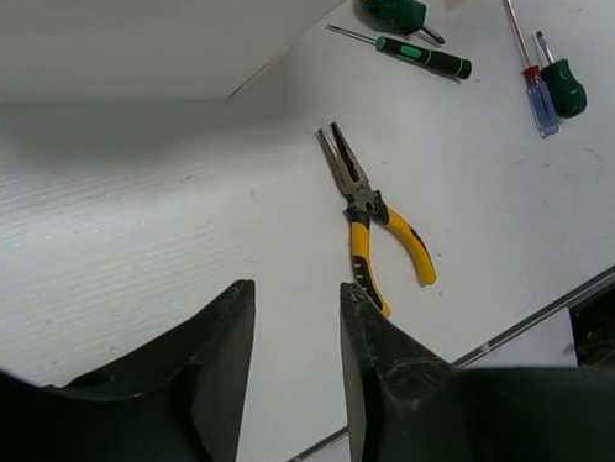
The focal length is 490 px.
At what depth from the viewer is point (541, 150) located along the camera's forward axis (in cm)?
51.6

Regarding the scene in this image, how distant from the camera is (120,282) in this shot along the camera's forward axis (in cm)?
32.0

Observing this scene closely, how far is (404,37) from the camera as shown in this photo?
1.416ft

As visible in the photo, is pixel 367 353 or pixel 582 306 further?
pixel 582 306

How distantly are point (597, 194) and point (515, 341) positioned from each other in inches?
8.45

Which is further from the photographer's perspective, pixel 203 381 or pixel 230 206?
pixel 230 206

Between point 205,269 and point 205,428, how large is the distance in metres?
0.26

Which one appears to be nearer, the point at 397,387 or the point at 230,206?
the point at 397,387

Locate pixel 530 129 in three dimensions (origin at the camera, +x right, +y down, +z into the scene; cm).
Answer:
(23.6, -10.8, 50.8)

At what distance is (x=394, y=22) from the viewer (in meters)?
0.41

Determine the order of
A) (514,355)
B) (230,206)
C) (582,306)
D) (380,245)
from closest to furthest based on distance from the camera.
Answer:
1. (230,206)
2. (380,245)
3. (514,355)
4. (582,306)

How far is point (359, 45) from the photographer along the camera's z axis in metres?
0.41

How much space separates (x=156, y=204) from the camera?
0.33 metres

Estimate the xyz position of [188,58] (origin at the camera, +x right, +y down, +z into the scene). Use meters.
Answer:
(-0.064, -0.092, 0.261)

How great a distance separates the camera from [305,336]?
0.38m

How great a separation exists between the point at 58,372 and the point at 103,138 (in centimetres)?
15.1

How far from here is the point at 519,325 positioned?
49.3cm

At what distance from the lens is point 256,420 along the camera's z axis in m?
0.36

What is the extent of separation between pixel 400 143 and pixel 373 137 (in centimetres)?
2.9

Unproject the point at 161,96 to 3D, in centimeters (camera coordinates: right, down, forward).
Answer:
(-9.8, -8.9, 32.5)

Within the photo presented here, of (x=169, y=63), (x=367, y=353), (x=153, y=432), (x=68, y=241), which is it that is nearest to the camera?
(x=153, y=432)

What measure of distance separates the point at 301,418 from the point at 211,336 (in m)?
0.30

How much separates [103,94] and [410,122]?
257 millimetres
